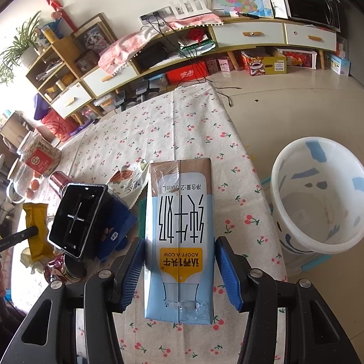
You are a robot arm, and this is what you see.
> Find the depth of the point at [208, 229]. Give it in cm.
10.4
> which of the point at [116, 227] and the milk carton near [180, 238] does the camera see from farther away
point at [116, 227]
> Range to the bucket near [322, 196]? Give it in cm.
29.4
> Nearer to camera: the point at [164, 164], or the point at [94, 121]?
point at [164, 164]
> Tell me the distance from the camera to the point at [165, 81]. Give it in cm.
106.6
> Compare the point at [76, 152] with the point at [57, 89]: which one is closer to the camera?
point at [76, 152]
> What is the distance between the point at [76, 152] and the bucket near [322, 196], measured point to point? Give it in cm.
63.8
